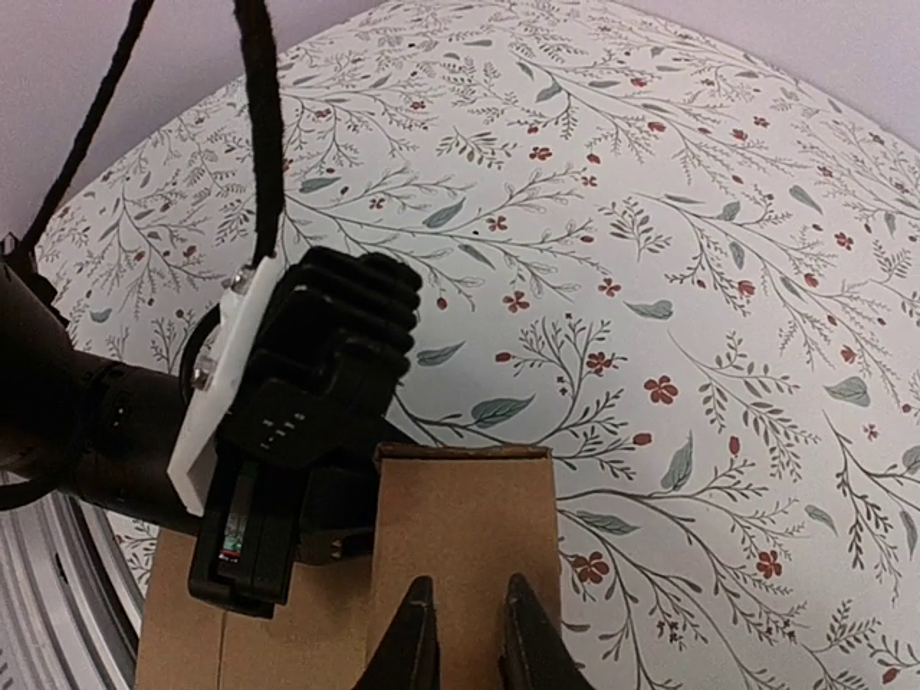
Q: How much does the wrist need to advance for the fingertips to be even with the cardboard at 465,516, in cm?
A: 3.2 centimetres
